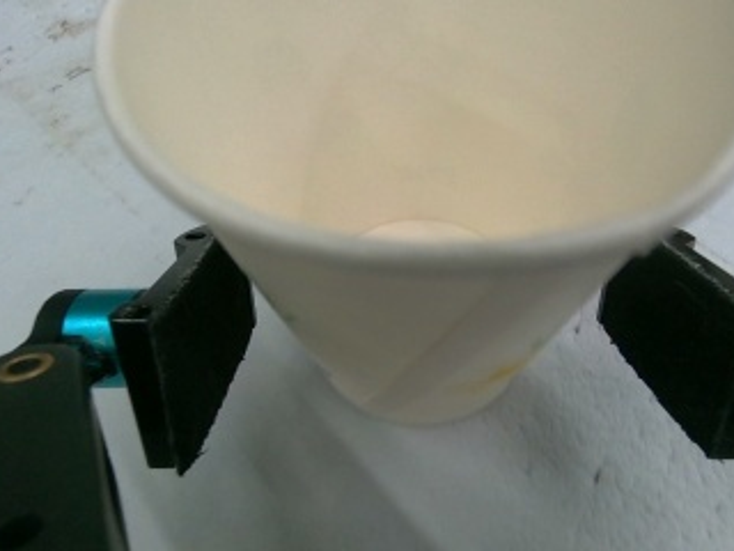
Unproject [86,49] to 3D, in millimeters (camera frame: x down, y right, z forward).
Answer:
(-85, -105, 190)

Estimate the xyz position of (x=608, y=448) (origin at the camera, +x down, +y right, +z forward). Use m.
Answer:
(0.036, 0.050, 0.100)

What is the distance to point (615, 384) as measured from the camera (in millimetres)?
107

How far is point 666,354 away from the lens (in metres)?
0.074

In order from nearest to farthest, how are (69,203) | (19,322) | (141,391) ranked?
(141,391) → (19,322) → (69,203)

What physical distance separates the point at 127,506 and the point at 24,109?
5.59 inches

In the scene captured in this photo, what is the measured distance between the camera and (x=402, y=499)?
0.099 m

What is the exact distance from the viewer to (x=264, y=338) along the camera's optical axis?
0.394 feet

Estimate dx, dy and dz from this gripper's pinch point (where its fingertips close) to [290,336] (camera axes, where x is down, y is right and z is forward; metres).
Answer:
(0.008, -0.032, 0.008)

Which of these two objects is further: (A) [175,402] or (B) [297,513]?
(B) [297,513]

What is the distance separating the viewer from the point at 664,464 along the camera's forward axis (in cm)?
9.8

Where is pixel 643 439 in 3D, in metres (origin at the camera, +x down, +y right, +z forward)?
(0.034, 0.057, 0.101)

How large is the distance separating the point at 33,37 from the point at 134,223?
0.371ft

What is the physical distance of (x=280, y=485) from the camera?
0.102m

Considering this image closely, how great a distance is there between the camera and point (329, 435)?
0.350 feet

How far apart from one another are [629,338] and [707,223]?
0.227 ft

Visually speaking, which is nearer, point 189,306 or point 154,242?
point 189,306

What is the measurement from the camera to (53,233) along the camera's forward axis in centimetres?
14.2

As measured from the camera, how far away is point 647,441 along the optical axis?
100 mm

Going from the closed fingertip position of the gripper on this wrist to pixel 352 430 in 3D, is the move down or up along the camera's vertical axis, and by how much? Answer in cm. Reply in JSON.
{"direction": "down", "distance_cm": 2.7}

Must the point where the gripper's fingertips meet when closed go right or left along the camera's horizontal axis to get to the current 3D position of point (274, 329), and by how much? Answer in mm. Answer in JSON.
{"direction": "left", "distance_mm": 36}

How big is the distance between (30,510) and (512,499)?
0.083 meters

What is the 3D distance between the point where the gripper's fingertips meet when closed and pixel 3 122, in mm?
157

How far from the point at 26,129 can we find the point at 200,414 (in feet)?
0.479

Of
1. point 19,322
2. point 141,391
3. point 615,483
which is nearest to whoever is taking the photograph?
point 141,391

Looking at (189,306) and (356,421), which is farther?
(356,421)
